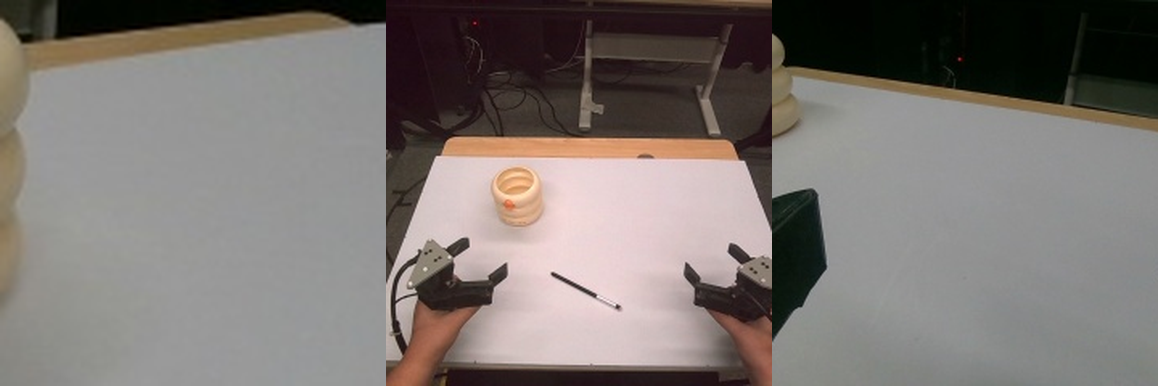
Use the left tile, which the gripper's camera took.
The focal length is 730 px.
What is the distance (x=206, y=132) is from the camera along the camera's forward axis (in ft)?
1.430

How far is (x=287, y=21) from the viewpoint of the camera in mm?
733

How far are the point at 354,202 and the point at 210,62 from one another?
19.6 centimetres

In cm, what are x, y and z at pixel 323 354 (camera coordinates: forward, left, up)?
(27.7, -4.8, -6.1)

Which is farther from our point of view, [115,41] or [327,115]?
[115,41]

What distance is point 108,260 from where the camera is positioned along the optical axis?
1.000ft

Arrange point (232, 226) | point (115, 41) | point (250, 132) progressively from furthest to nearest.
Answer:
point (115, 41), point (250, 132), point (232, 226)

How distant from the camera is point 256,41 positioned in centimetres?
60.4

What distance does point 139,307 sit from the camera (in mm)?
281

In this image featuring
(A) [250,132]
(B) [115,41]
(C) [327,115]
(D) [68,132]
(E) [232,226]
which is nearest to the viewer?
(E) [232,226]

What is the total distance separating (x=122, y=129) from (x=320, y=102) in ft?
0.508

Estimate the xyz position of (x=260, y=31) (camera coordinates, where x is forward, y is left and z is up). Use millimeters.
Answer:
(686, -57, 143)

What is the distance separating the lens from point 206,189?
1.225ft

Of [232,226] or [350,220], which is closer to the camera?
[232,226]

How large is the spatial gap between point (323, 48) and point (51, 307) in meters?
0.413

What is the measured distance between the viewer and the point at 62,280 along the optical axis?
286mm

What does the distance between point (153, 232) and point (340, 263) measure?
0.279 ft

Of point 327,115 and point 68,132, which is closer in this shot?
point 68,132

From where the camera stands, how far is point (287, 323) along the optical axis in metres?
0.289

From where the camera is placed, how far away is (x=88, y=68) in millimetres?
495

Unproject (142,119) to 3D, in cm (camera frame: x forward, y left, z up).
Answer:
(43.7, 3.1, 4.3)

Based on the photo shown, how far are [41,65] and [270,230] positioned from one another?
0.834 feet

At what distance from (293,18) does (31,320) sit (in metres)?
0.559
